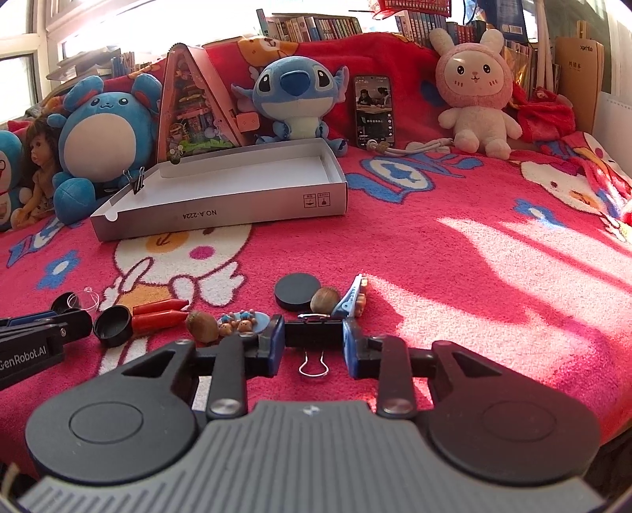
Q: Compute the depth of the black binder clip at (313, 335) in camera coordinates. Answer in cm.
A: About 14.5 cm
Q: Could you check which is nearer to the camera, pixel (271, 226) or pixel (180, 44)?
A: Pixel (271, 226)
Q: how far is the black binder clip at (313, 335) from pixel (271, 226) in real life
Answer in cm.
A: About 17.1 cm
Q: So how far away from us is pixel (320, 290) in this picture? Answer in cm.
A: About 19.2 cm
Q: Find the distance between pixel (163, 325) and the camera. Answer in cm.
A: About 18.1 cm
